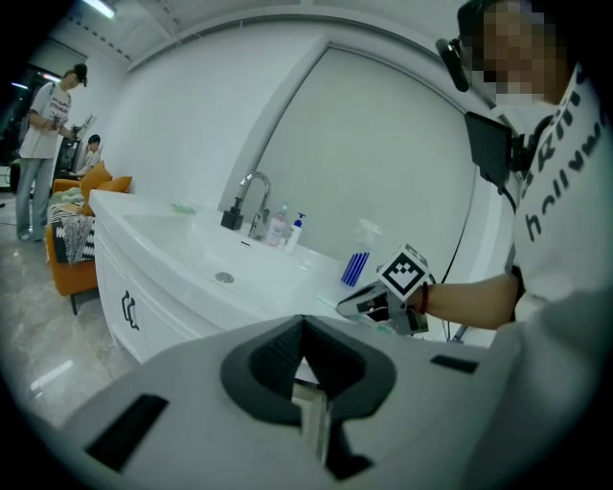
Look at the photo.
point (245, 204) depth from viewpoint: 0.832m
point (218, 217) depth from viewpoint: 0.617m
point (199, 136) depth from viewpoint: 0.630m
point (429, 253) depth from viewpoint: 0.826m
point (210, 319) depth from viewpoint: 0.167m
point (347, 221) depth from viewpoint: 0.830m
